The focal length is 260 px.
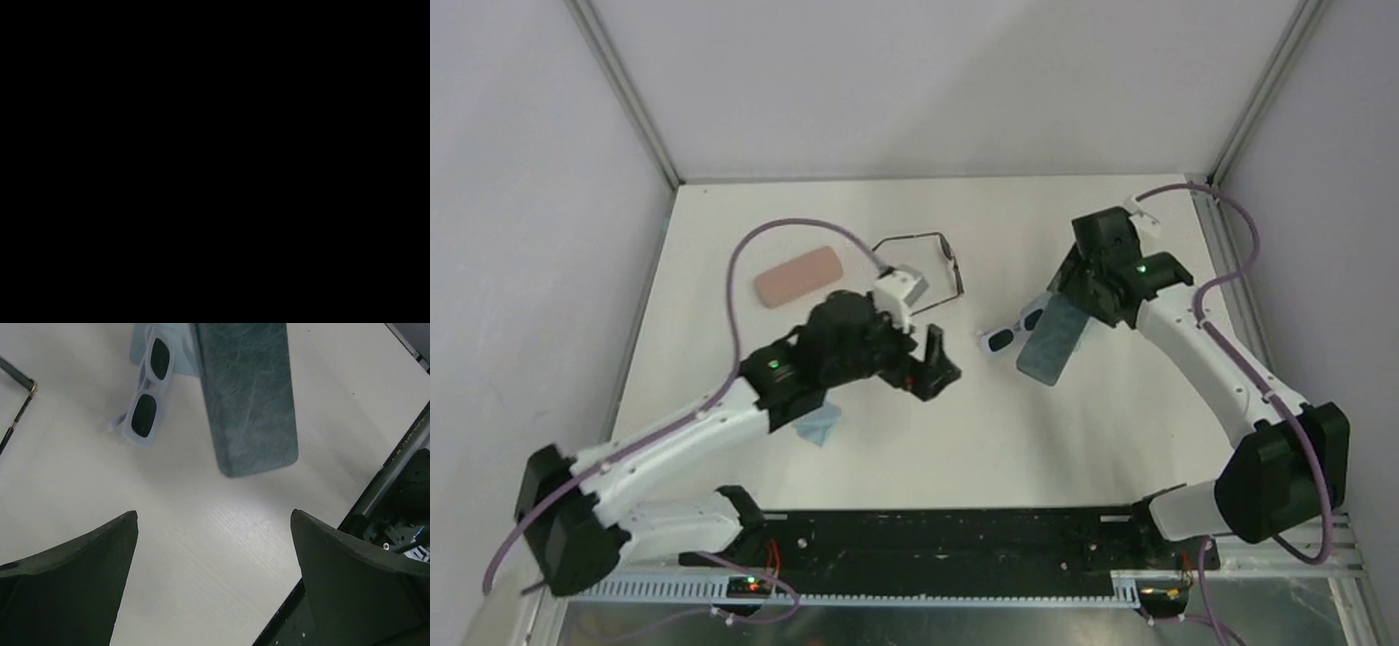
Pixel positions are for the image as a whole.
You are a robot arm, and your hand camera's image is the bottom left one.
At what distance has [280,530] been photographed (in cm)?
34.7

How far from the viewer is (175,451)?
0.328 meters

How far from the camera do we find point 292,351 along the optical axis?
0.396 meters

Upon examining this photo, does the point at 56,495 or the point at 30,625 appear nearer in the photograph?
the point at 30,625

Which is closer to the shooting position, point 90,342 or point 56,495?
point 56,495

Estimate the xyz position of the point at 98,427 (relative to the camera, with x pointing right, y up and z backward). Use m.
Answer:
(-0.142, 0.071, -0.309)

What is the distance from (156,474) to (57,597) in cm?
24.8

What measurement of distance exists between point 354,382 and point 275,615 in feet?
1.221

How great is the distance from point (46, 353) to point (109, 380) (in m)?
0.076

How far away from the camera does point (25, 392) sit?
295 mm

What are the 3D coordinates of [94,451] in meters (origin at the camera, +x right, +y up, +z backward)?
(-0.144, 0.040, -0.303)

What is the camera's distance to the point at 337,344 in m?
0.421

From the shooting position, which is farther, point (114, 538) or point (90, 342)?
point (90, 342)

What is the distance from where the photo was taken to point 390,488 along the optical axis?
1.302 ft

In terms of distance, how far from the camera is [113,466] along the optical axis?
0.306 m

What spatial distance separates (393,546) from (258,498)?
219 millimetres

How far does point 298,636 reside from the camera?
1.073 feet
